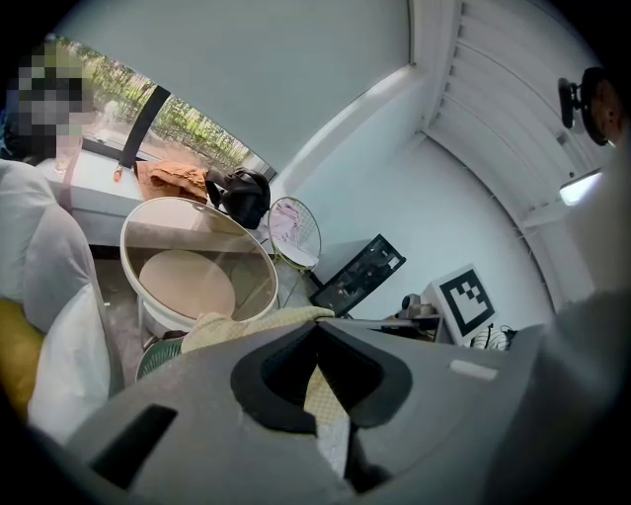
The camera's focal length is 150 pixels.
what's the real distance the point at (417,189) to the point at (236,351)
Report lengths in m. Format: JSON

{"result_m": 2.31}

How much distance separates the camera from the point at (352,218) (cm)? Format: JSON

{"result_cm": 194}

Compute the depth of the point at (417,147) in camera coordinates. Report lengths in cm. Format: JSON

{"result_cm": 165}

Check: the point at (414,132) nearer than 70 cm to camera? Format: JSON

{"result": false}

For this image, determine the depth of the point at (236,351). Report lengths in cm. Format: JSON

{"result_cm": 6}

